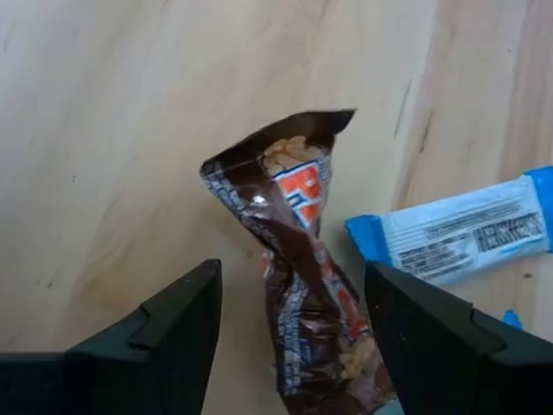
Tell me if pixel x=39, y=371 is beyond 2 cm from the camera.
=> Yes.
How much is the distance from pixel x=15, y=87 to pixel x=451, y=371? I need it in centimetres. Digits only.
=> 13.0
Depth reading at pixel x=137, y=195? I need it in centimetres. Digits only.
=> 11.1
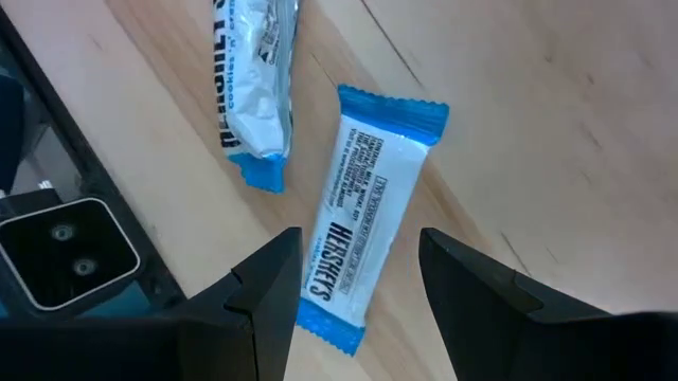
Tell me if pixel x=257, y=145 is beyond 5.4 cm from the camera.
=> Yes.
How much is the distance from pixel x=66, y=186 to pixel x=452, y=43? I need it in centimetres. Digits only.
=> 18.7
Depth reading at pixel x=265, y=89? I need it in centimetres. Digits only.
=> 11.1
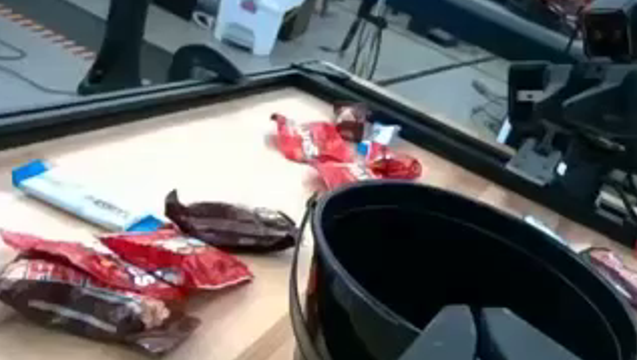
Tell me if pixel x=135, y=234 is beyond 80 cm from the camera.
=> No.
How much is the distance from pixel x=187, y=318 to pixel x=95, y=208? I need it in centimetres. Digits only.
=> 11.2
Depth reading at pixel x=95, y=208? I need it in centimetres. Digits only.
=> 42.6
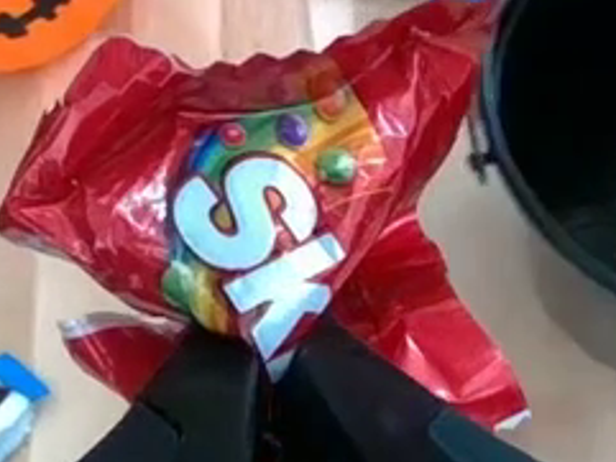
Tell me if pixel x=612, y=195 is beyond 20 cm from the camera.
=> Yes.
How much is the distance from pixel x=361, y=322 to pixel x=343, y=85? I need it in centimetres. Digits only.
=> 3.3
Depth reading at pixel x=295, y=320? I need it in centimetres. Digits only.
=> 8.7
